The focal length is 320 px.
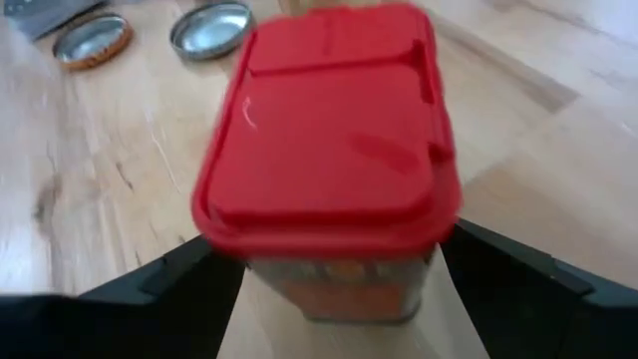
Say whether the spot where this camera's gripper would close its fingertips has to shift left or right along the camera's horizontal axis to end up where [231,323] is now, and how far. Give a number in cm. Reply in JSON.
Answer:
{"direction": "left", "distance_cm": 4.4}

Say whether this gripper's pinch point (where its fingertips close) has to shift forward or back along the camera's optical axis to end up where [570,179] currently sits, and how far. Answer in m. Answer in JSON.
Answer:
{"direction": "forward", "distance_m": 0.019}

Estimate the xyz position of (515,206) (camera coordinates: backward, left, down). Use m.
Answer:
(-0.127, -0.079, 0.011)

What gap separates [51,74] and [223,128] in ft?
0.959

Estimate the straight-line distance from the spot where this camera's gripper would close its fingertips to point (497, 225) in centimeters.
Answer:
6.1

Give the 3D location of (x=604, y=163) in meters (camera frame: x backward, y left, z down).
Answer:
(-0.129, -0.116, -0.006)

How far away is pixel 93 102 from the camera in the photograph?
0.228 m

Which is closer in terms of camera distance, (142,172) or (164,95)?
(142,172)

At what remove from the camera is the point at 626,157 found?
129 mm

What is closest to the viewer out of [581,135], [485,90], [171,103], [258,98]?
[258,98]

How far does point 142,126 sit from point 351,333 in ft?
0.570

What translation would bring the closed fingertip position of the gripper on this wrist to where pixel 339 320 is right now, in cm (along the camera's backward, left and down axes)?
(-0.8, 0.3, 3.3)

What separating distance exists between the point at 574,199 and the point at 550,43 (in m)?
0.097

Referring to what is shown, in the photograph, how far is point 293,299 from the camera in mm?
89

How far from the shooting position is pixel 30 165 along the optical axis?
20.3 centimetres

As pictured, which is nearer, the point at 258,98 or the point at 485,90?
the point at 258,98

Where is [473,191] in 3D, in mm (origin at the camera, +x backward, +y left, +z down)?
(-134, -65, 6)

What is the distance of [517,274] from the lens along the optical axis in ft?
0.241

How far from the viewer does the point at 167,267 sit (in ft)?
0.219

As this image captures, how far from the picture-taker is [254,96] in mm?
67

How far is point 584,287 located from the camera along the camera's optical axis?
6.1 cm

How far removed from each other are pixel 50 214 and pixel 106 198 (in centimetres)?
3.3

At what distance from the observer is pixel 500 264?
0.079m

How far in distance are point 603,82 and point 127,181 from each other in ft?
0.807

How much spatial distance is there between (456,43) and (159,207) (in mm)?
187

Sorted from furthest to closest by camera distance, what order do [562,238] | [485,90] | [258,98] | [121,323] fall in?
[485,90] → [562,238] → [258,98] → [121,323]

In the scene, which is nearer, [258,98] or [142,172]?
[258,98]
